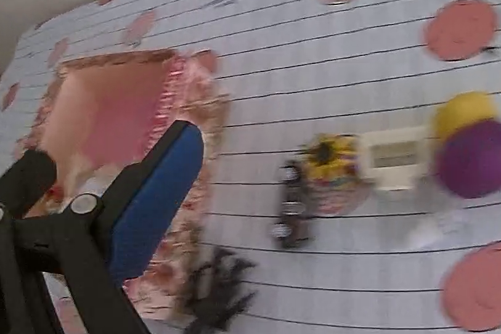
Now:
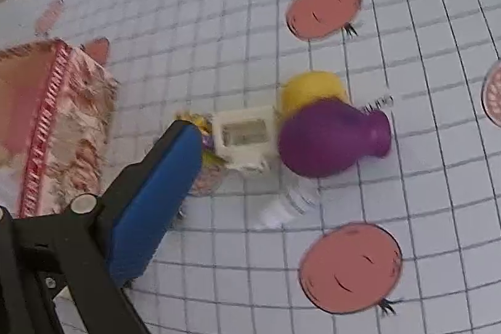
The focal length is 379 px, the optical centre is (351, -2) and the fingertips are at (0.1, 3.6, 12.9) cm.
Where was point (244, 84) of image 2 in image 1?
[382, 104]
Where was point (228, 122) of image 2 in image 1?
[377, 144]
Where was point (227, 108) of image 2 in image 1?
[368, 128]
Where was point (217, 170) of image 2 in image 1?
[352, 191]
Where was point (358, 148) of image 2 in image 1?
out of view
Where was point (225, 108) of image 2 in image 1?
[366, 128]
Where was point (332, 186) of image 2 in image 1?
[479, 206]
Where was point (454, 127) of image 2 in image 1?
out of view
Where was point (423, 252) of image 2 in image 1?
out of view
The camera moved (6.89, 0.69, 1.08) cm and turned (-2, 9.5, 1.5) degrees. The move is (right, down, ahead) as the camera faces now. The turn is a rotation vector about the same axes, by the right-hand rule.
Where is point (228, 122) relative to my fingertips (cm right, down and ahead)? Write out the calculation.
Same point in image 1: (377, 144)
Lens distortion: too large to triangulate
Estimated depth ≈ 27.0 cm
Right of the camera ≈ -9.5 cm
Down from the camera ≈ 9.6 cm
Offset = (right, down, depth) - fingertips = (-9.5, 9.6, 27.0) - (0.1, 3.6, 12.9) = (-9.6, 6.0, 14.1) cm
Between the fingers? no
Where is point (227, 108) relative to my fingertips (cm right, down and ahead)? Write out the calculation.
Same point in image 1: (368, 128)
Lens distortion: too large to triangulate
Estimated depth ≈ 31.4 cm
Right of the camera ≈ -11.0 cm
Down from the camera ≈ 9.8 cm
Offset = (right, down, depth) - fingertips = (-11.0, 9.8, 31.4) - (0.1, 3.6, 12.9) = (-11.1, 6.2, 18.5) cm
Between the fingers? no
